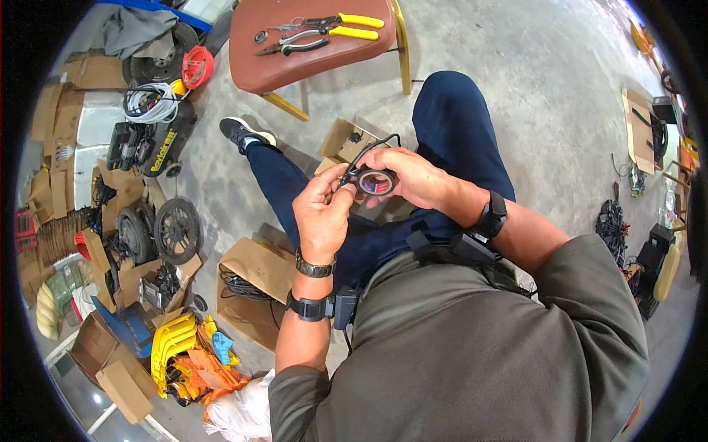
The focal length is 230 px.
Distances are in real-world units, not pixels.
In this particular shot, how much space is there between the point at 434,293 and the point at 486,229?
112mm

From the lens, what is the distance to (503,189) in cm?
33.5

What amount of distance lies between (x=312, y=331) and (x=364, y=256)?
0.196 meters

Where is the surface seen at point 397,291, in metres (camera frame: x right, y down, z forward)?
(0.052, 0.093, 0.305)

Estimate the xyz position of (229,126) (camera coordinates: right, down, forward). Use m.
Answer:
(-0.531, -0.403, 0.749)

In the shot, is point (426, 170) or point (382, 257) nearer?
point (426, 170)

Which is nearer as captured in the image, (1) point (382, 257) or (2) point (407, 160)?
(2) point (407, 160)

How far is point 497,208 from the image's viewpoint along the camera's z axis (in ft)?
0.857

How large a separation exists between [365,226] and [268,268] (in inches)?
18.41

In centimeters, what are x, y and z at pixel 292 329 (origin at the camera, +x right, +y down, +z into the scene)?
(-10.3, 16.1, 31.0)

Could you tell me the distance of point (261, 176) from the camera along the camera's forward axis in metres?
0.690

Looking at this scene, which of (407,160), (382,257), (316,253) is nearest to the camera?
(407,160)

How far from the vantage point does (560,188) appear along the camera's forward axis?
661 mm

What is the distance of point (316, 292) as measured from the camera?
12.20 inches

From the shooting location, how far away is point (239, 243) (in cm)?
77.5

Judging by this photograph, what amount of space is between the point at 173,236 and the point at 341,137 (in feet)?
3.762

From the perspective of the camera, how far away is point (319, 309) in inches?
12.31

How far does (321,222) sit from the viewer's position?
275mm

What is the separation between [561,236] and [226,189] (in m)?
1.242

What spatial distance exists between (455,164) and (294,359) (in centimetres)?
41.3

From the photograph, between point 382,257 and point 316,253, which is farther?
point 382,257

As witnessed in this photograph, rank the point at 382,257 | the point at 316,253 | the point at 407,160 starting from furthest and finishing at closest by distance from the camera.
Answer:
the point at 382,257, the point at 316,253, the point at 407,160

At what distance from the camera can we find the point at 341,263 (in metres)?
0.488
